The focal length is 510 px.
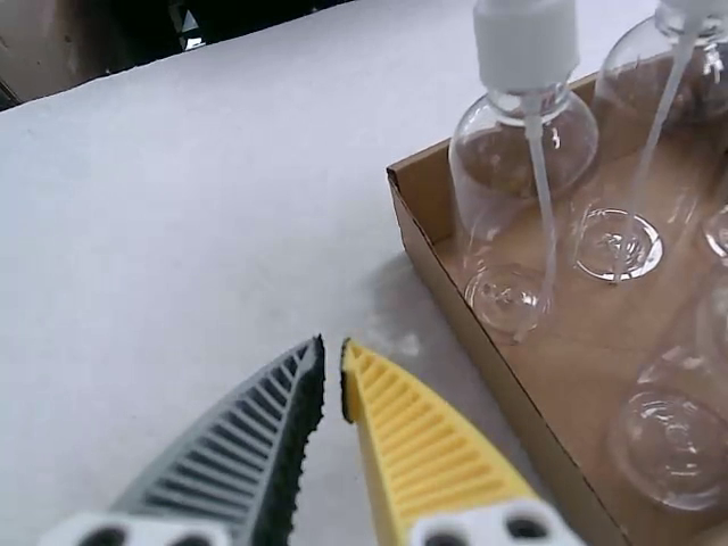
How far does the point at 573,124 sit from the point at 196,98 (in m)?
0.289

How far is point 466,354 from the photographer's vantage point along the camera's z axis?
207 millimetres

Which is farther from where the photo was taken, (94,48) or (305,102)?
(94,48)

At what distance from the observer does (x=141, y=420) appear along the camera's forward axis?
21.5 cm

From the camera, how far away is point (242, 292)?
245 mm

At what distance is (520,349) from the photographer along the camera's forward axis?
0.207m

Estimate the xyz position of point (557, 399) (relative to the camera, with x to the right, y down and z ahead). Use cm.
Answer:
(7.3, 4.8, 19.5)

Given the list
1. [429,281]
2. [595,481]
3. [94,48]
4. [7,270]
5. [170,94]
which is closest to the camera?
[595,481]

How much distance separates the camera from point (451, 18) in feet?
1.164

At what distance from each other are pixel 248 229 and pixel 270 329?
0.066 meters

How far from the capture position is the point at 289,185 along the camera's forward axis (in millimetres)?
284

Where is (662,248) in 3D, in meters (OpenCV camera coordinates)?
(0.127, -0.011, 0.221)

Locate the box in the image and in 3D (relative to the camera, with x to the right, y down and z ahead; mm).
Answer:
[478,342], at (38, 23, 172)

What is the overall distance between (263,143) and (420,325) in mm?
162

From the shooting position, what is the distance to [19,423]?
0.225 meters

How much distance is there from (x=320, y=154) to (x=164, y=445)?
173mm

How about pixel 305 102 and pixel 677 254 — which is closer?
pixel 677 254

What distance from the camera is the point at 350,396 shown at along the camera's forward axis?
120mm
